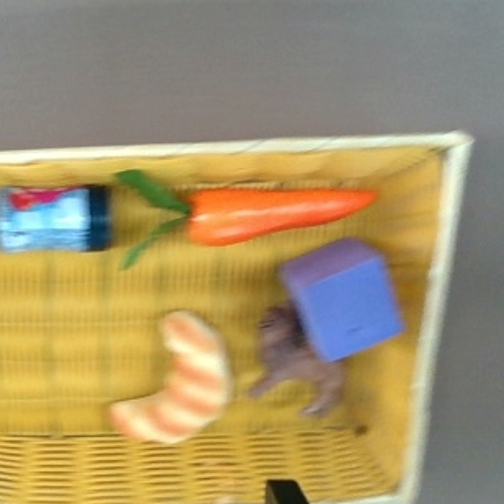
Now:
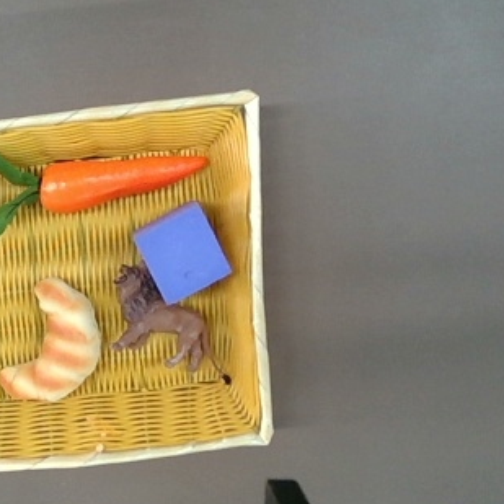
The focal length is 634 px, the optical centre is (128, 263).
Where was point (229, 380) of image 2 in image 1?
[365, 431]
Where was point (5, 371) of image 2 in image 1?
[117, 406]
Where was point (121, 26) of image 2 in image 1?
[297, 28]
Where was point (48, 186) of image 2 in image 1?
[199, 217]
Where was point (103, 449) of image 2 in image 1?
[228, 502]
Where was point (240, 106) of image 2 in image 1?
[447, 148]
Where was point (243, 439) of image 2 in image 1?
[381, 500]
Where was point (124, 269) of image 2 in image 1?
[274, 312]
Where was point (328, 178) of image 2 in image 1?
[501, 222]
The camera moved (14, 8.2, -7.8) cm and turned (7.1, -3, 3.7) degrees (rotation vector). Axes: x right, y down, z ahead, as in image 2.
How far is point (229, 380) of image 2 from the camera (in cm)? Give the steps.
In image 1: (365, 431)
Lens distortion: small
With the camera's turn undone = (365, 431) rotated by (-7.1, 3, -3.7) degrees = (428, 505)
Disparity in x = 428 − 229 = 199 px
Pixels from centre = 428 − 128 = 300 px
Depth = (focal length × move right − pixels from centre × move ahead) / disparity = (634 × 14 − 300 × (-7.8)) / 199 = (8876 − (-2340)) / 199 = 11216 / 199 = 56.4 cm
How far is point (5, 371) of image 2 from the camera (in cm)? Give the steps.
In image 1: (117, 406)
Lens distortion: small
With the camera's turn undone = (117, 406) rotated by (-7.1, 3, -3.7) degrees = (163, 491)
Disparity in x = 163 − 5 = 158 px
Pixels from centre = 163 − 128 = 35 px
Depth = (focal length × move right − pixels from centre × move ahead) / disparity = (634 × 14 − 35 × (-7.8)) / 158 = (8876 − (-273)) / 158 = 9149 / 158 = 57.9 cm
